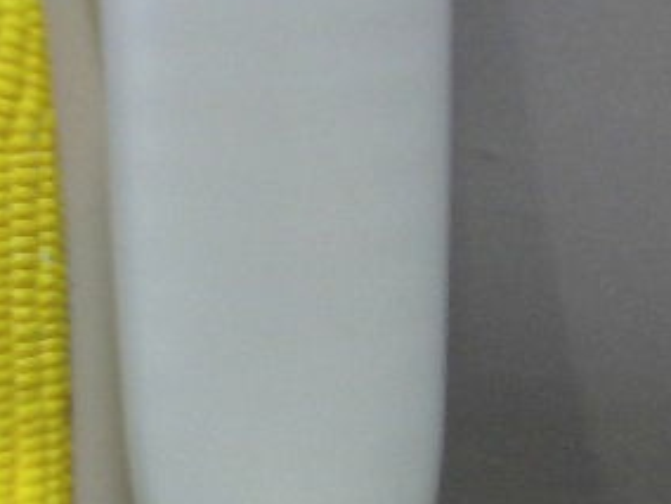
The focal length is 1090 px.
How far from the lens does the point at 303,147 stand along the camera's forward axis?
126 millimetres

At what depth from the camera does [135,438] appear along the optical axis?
0.130 meters

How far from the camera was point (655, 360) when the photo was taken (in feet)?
1.058

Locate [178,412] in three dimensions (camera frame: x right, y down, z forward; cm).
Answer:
(-1.9, 1.9, 12.8)

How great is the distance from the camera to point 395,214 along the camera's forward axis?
0.130 m

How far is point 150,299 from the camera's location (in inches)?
5.04

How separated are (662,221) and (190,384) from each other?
22.0 cm

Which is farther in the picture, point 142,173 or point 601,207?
point 601,207

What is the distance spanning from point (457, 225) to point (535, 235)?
2.2cm

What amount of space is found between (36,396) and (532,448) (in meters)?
0.149

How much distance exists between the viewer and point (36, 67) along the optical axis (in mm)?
257

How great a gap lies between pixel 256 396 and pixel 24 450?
15.0cm

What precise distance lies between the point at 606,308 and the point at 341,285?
209 millimetres

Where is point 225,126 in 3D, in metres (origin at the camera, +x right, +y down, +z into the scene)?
(-0.013, -0.014, 0.126)

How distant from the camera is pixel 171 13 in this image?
0.126 metres

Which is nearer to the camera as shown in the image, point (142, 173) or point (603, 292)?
point (142, 173)

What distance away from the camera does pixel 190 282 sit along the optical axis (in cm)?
12.7

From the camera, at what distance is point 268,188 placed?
126 millimetres

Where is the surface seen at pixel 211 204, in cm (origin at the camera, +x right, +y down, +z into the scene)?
(-1.4, -0.5, 12.6)

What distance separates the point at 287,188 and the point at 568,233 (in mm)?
207
